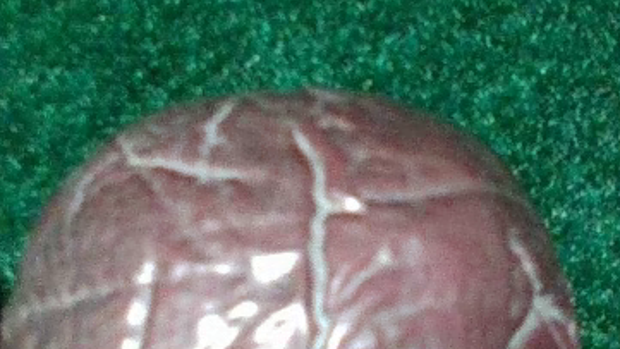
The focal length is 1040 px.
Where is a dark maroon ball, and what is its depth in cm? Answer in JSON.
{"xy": [310, 272], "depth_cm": 7.9}
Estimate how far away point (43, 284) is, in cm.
8.7
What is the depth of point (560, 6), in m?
0.138
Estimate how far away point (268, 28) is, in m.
0.136
